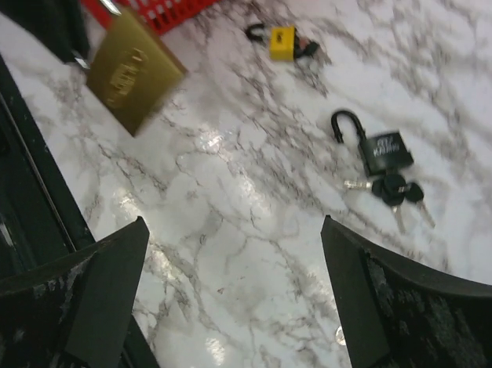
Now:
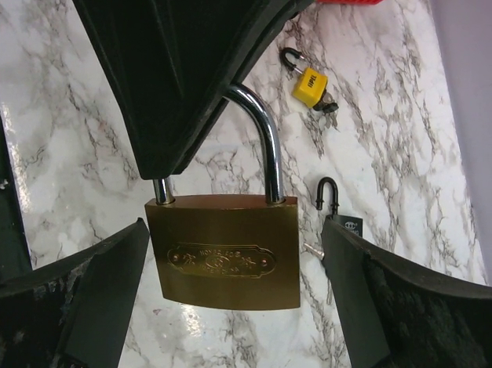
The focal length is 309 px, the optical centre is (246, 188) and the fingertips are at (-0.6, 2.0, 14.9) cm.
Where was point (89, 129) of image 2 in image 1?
[121, 168]
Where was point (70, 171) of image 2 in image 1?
[118, 203]
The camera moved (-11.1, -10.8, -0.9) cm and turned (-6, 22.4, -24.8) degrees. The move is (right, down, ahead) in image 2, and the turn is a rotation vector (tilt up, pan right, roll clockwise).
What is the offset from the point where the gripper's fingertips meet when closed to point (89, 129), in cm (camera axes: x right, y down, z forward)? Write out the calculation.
Match in image 1: (121, 168)
Lens distortion: small
With the camera's turn undone = (121, 168) rotated by (6, -22.4, 24.8) degrees = (-20, 27)
Disparity in x = -20 − 89 = -109 px
Pixels from centre = -20 − 246 = -266 px
Depth = (focal length × move right − pixels from centre × move ahead) ÷ disparity = (309 × (-11.1) − (-266) × (-0.9)) ÷ (-109) = (-3429.9 − 239.4) ÷ (-109) = -3669.3 ÷ (-109) = 33.7 cm
Right of the camera ≈ -17.3 cm
Down from the camera ≈ -6.5 cm
Offset = (right, down, depth) − fingertips = (-17.3, -6.5, 33.7) − (-0.6, 2.0, 14.9) = (-16.7, -8.5, 18.8) cm
Is that point where the fingertips would close? no
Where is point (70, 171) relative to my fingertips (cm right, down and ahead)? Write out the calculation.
Match in image 1: (118, 203)
Lens distortion: small
With the camera's turn undone = (118, 203) rotated by (6, -22.4, 24.8) degrees = (-44, 67)
Disparity in x = -44 − 70 = -114 px
Pixels from centre = -44 − 246 = -290 px
Depth = (focal length × move right − pixels from centre × move ahead) ÷ disparity = (309 × (-11.1) − (-290) × (-0.9)) ÷ (-114) = (-3429.9 − 261) ÷ (-114) = -3690.9 ÷ (-114) = 32.4 cm
Right of the camera ≈ -18.6 cm
Down from the camera ≈ -1.9 cm
Offset = (right, down, depth) − fingertips = (-18.6, -1.9, 32.4) − (-0.6, 2.0, 14.9) = (-18.0, -3.9, 17.5) cm
Is that point where the fingertips would close? no
